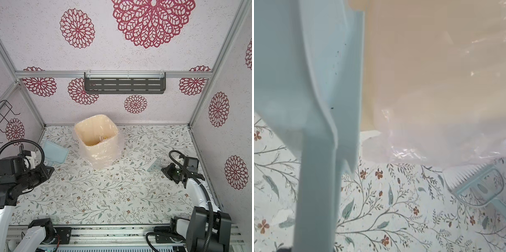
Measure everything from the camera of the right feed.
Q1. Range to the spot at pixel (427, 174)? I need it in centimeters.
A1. Roughly 57.4 centimeters from the viewpoint.

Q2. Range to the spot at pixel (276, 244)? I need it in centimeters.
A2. Roughly 33.3 centimeters from the viewpoint.

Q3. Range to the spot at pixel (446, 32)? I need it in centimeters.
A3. Roughly 22.0 centimeters from the viewpoint.

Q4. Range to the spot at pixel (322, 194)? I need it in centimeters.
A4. Roughly 7.7 centimeters from the viewpoint.

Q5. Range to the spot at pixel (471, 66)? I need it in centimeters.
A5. Roughly 21.9 centimeters from the viewpoint.

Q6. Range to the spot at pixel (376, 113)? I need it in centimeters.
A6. Roughly 26.5 centimeters from the viewpoint.

